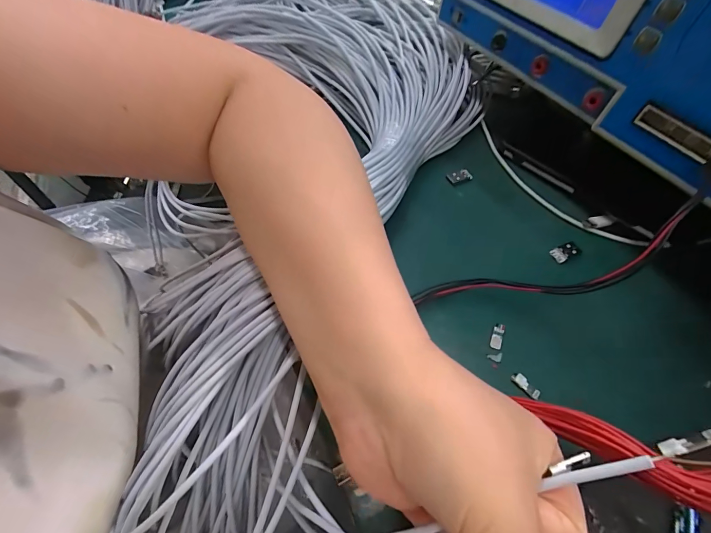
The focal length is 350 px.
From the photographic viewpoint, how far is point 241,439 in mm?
201

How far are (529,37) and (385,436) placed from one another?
290 mm

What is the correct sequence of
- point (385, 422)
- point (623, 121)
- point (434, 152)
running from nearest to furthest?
point (385, 422), point (623, 121), point (434, 152)

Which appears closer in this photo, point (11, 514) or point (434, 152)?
point (11, 514)

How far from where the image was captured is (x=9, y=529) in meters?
0.169

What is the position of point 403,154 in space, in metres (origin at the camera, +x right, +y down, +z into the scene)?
(0.038, -0.088, 0.276)

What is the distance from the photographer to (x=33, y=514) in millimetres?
178

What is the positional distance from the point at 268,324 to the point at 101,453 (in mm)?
119

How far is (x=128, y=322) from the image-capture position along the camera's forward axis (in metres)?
0.242

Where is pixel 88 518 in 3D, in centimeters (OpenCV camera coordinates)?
(-14.4, 13.6, 18.9)

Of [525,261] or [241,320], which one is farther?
[525,261]

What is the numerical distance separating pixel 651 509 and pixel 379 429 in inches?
6.25

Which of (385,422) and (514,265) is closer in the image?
(385,422)

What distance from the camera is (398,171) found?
269 millimetres

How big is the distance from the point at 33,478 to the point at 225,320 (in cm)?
12.4

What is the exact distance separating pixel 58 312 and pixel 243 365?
11.0 centimetres

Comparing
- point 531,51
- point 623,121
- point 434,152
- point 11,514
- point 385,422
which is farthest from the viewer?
point 434,152

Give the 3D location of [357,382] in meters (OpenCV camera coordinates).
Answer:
(0.001, 0.042, 0.127)

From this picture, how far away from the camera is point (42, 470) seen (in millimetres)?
187

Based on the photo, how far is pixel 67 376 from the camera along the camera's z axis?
187 mm

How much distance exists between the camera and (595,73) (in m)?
0.230

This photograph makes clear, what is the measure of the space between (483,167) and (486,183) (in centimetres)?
1.9

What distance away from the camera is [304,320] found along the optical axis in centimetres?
14.7
